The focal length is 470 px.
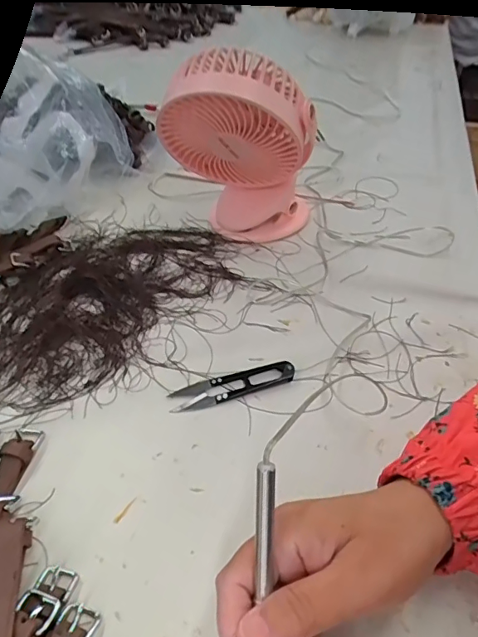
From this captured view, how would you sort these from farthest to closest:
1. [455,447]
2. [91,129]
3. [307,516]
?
[91,129], [455,447], [307,516]

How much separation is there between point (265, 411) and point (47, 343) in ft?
0.64

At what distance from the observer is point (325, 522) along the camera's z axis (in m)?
0.23

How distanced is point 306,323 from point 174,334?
0.394ft

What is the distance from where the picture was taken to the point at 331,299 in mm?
454

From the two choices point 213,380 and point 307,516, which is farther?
point 213,380

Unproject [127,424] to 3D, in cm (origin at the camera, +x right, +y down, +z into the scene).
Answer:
(-8.5, 8.0, 35.9)

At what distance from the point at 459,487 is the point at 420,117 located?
2.113 ft

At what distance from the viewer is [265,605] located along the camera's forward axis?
0.21 meters

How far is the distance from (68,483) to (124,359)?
0.361 ft

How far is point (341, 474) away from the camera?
33.5cm

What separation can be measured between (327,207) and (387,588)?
0.42m

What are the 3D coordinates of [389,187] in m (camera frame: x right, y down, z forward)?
(0.187, -0.164, 0.589)

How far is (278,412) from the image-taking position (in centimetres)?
37.2

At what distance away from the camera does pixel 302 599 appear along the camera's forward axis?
0.683 ft

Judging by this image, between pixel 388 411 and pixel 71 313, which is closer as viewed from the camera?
pixel 388 411

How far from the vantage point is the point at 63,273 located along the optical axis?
471mm

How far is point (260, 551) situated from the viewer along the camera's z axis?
0.22 m

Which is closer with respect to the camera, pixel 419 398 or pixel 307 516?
pixel 307 516

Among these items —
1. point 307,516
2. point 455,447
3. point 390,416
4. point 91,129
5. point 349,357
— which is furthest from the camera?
point 91,129

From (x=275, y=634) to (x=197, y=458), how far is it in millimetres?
151

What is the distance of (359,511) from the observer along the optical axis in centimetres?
23.5

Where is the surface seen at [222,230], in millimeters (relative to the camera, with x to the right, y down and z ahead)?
(-18, -96, 513)
